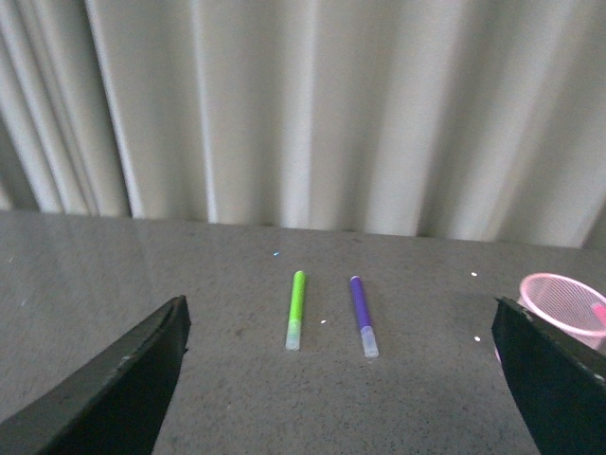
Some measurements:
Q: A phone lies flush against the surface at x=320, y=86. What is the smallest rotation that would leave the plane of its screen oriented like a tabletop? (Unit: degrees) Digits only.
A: 87
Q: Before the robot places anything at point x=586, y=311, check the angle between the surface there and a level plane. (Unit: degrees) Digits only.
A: 78
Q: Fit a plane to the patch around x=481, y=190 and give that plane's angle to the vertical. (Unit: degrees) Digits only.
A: 6
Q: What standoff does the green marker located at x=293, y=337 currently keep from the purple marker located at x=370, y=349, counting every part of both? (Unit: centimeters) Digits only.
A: 6
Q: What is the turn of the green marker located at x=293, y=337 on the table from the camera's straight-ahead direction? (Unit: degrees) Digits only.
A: 2
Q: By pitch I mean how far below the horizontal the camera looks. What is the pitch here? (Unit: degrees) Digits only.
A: 30
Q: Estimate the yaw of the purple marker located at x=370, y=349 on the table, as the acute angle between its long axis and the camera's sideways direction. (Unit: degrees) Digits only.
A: 87
